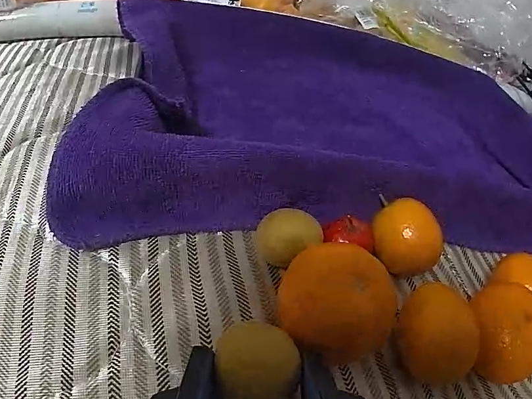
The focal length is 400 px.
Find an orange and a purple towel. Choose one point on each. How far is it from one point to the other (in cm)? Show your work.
Orange: at (338, 300), depth: about 11.9 cm
Purple towel: at (250, 114), depth: about 22.7 cm
Gap across the image: about 10.1 cm
Depth gap = 22.7 - 11.9 = 10.8 cm
Distance = sqrt(gap across the image^2 + depth gap^2) = sqrt(10.1^2 + 10.8^2) = 14.8 cm
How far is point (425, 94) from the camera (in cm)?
32.2
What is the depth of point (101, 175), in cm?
13.7
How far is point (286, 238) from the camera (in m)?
0.151
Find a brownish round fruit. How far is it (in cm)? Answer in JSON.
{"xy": [436, 330], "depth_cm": 12.5}
